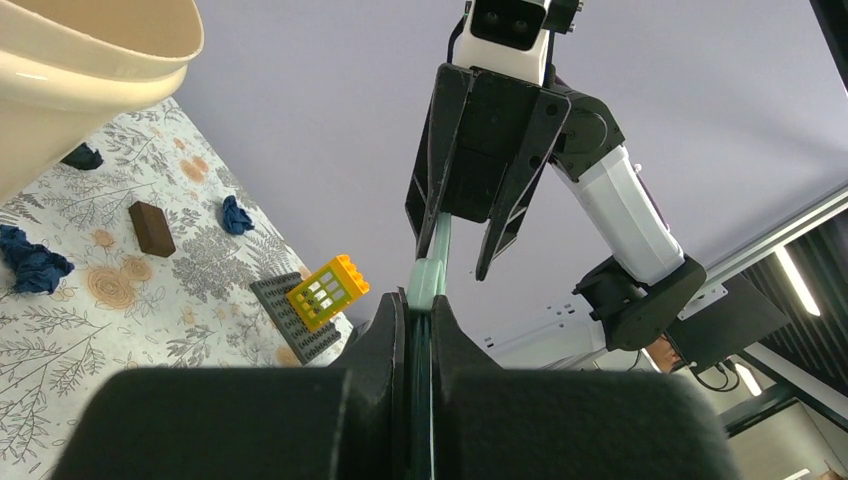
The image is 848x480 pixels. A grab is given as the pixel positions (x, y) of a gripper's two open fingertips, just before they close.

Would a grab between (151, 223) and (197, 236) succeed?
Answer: No

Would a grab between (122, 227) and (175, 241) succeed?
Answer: Yes

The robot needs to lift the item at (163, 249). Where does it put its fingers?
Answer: [[129, 201], [156, 259]]

